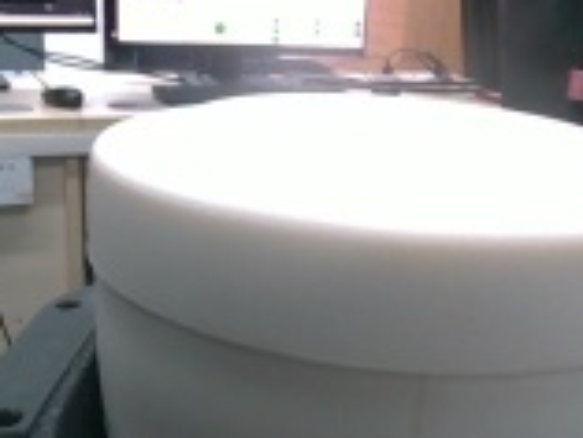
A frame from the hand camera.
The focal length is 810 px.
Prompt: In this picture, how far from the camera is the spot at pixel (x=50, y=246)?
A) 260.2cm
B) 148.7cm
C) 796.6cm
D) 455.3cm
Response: B)

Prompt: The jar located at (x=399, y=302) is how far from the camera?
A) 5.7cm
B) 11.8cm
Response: A)

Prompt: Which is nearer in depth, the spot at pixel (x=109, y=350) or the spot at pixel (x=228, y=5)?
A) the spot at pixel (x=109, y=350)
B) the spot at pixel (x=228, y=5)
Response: A)

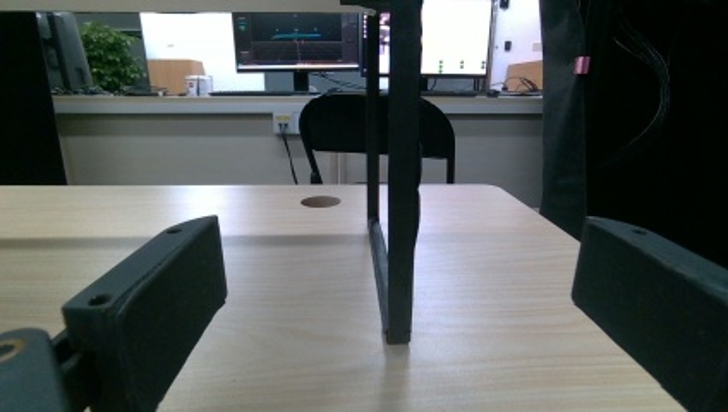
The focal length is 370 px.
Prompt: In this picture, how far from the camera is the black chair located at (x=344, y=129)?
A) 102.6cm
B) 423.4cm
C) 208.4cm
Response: A)

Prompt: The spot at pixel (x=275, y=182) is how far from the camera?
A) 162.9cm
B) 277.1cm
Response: A)

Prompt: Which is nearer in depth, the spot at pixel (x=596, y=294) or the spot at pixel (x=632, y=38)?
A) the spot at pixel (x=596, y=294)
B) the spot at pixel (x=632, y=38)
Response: A)

